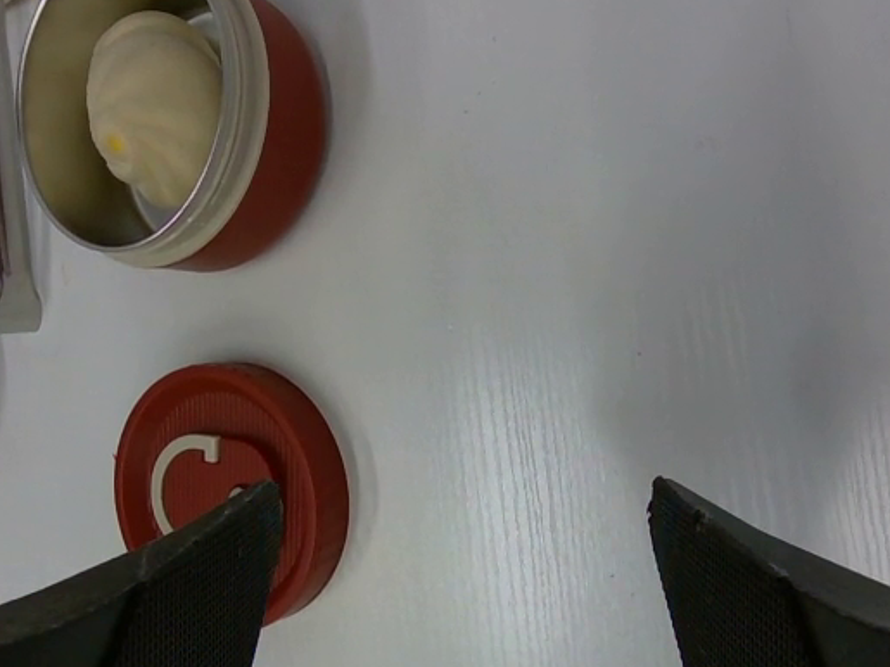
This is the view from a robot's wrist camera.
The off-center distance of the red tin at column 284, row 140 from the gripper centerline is 64 millimetres left.
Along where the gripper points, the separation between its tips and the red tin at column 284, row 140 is 147 millimetres.
